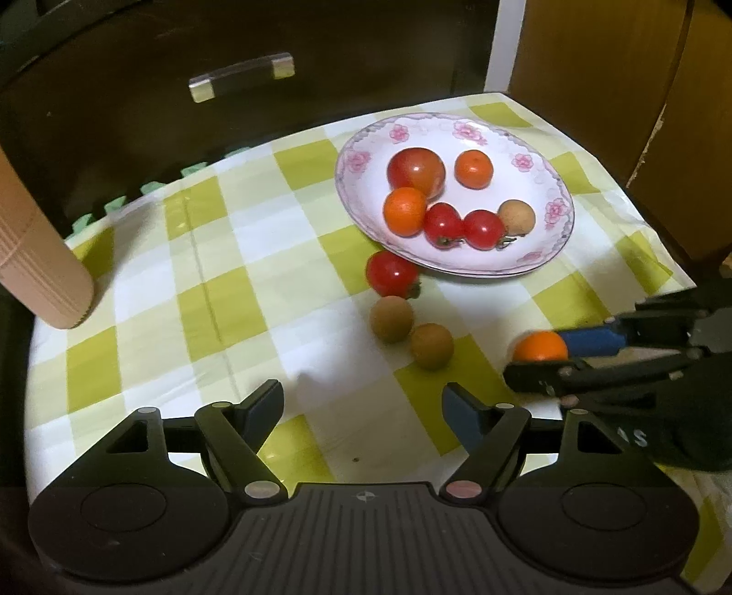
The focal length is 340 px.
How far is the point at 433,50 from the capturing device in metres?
0.279

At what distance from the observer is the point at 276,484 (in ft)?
0.204

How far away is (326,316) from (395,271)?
52 mm

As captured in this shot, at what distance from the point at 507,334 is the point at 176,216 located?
0.912ft

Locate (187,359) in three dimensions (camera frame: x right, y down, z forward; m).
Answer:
(-0.113, 0.032, 0.197)

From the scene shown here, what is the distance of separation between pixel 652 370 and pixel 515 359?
9.1 cm

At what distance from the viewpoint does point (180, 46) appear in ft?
0.619

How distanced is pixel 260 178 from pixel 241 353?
0.533ft

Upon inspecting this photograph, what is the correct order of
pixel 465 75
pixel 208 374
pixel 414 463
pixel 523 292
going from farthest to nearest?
pixel 465 75 → pixel 523 292 → pixel 208 374 → pixel 414 463

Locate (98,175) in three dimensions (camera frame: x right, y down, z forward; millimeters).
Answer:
(-261, -131, 241)

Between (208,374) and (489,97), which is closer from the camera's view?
(208,374)

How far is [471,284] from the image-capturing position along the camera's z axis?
0.747 feet

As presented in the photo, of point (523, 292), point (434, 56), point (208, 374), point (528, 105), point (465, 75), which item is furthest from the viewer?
point (528, 105)

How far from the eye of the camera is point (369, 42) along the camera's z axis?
0.254 meters

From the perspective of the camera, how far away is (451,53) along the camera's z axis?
0.287 m

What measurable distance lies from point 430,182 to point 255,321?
152 mm

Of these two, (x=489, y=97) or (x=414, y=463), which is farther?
(x=489, y=97)

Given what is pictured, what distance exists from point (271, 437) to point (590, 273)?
0.855 feet

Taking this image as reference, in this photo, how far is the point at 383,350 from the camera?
0.674 feet

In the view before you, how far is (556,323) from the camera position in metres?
0.212

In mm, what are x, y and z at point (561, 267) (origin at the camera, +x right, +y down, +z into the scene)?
(154, -33, 234)

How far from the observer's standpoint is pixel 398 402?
0.622ft

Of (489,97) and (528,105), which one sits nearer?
(489,97)
